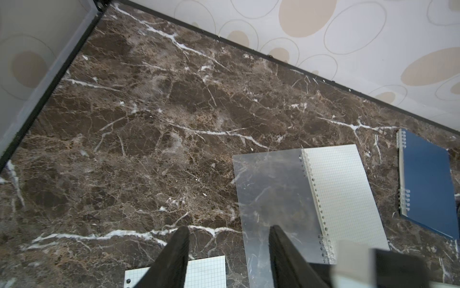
[request] Left/right offset of the small white notebook at (348, 216) with respect to the end effector?
[a] right 9.6 inches [b] left 9.6 inches
[reply] a
[request] fingertips to the small white notebook at (348, 216), forward component along the tool axis only?
[a] 6.6 inches [b] 13.4 inches [c] 3.2 inches
[reply] a
